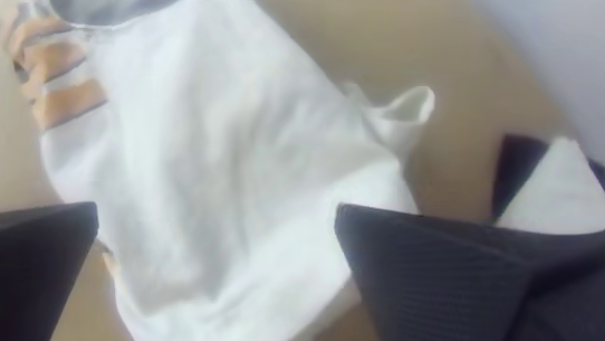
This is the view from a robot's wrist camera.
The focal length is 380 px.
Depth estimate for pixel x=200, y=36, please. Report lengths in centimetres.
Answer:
19 cm.
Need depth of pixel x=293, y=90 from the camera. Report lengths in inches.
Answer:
Around 8 in.
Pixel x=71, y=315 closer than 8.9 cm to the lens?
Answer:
No.
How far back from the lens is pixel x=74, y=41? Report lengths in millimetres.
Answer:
I'd estimate 181 mm.
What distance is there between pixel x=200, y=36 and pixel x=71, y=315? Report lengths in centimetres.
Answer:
approx 19 cm
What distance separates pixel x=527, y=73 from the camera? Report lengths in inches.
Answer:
It's roughly 15 in from the lens.
